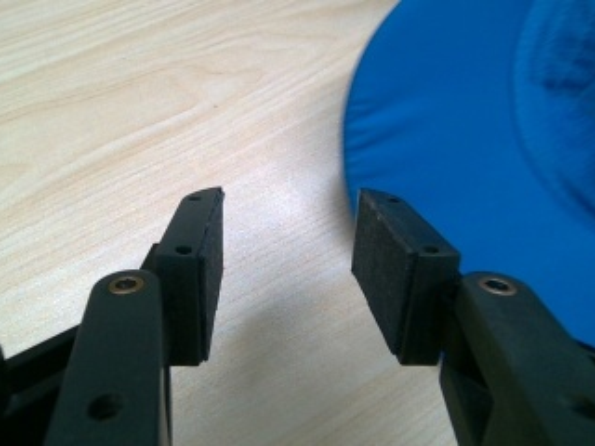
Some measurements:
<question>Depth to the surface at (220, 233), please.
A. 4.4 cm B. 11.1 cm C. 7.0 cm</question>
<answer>B</answer>
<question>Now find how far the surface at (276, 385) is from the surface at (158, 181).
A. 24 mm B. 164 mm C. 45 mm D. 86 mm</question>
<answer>D</answer>
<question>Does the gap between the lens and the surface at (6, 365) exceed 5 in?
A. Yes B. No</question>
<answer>B</answer>
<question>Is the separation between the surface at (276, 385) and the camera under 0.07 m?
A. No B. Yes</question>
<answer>A</answer>
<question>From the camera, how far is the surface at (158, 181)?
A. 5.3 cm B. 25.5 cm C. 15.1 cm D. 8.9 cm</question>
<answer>C</answer>
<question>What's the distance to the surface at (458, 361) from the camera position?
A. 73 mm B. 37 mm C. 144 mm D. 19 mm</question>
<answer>A</answer>
